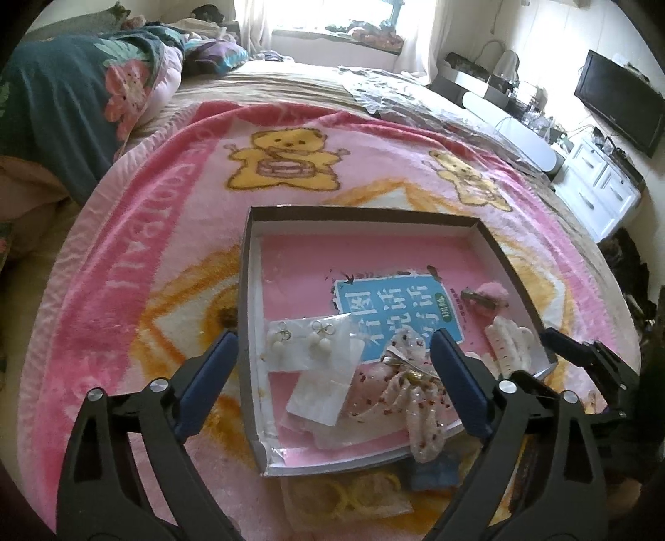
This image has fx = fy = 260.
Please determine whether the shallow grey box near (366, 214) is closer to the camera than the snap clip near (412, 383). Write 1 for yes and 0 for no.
0
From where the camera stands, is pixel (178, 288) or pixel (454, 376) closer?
Pixel (454, 376)
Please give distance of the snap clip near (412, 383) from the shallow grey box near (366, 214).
182 millimeters
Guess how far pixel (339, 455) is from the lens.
145 millimeters
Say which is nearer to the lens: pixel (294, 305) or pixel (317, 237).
Pixel (294, 305)
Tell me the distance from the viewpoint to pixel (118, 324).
173 millimeters
